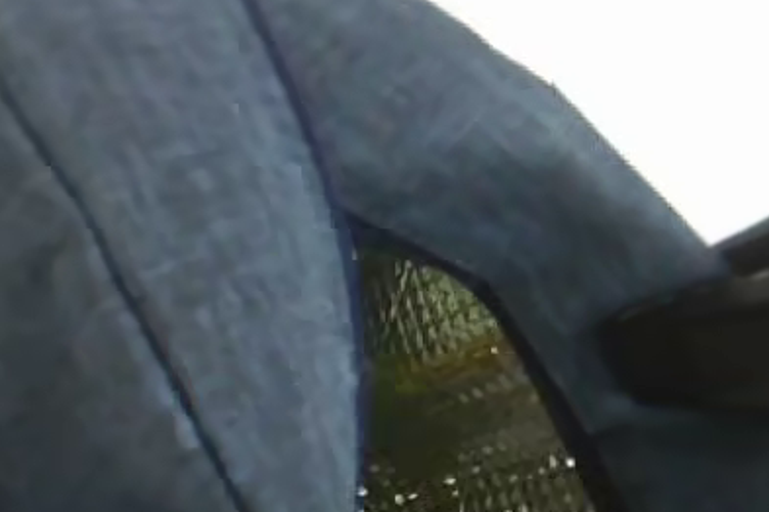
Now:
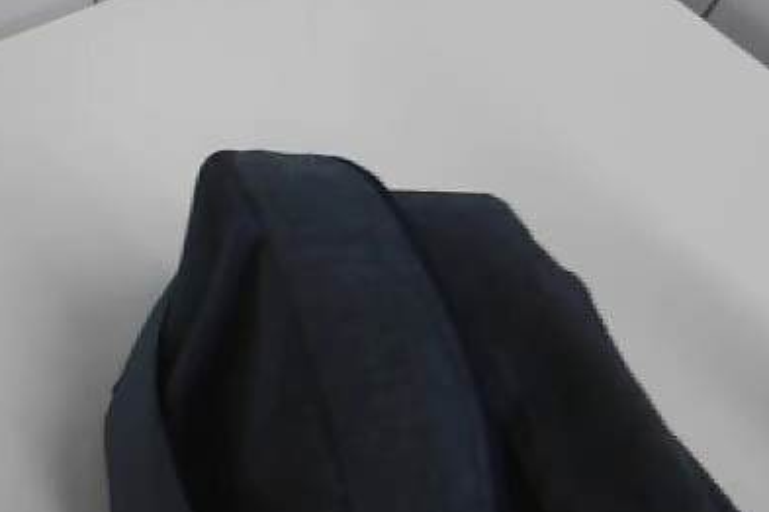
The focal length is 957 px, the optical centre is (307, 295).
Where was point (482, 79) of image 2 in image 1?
out of view
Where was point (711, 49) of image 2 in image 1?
out of view
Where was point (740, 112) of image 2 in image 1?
out of view
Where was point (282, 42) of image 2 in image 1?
out of view
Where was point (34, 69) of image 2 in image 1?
out of view
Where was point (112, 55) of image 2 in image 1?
out of view
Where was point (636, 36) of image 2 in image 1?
out of view
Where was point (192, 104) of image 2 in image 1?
out of view
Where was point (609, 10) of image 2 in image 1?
out of view
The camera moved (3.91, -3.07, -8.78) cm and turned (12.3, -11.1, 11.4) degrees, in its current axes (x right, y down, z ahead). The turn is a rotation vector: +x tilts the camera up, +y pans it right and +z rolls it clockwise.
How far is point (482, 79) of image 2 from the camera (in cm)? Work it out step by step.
Same point in image 1: out of view, so can't triangulate
Estimated depth ≈ 58.4 cm
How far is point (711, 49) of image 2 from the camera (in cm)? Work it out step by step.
Same point in image 1: out of view, so can't triangulate
Estimated depth ≈ 63.2 cm
